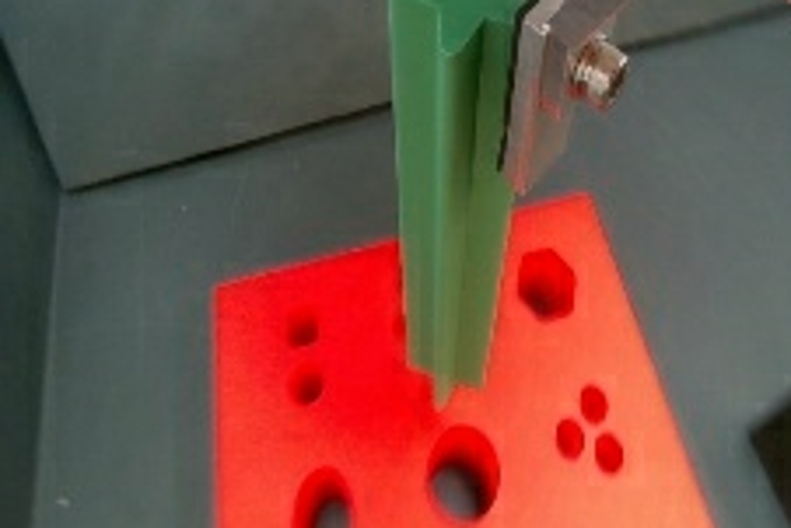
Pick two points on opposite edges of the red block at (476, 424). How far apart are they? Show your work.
Actual span ≈ 23.2 cm
Opposite edges: (218, 424), (673, 424)
Span in the image = 673 - 218 = 455 px
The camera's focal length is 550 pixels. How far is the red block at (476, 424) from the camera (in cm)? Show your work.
Distance = focal length · actual span / span in the image = 550 · 23.2 / 455 = 28.0 cm
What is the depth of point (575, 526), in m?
0.260
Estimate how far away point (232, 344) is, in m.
0.292
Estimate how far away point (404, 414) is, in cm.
28.0
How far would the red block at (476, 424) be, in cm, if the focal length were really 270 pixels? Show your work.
Distance = focal length · actual span / span in the image = 270 · 23.2 / 455 = 13.8 cm
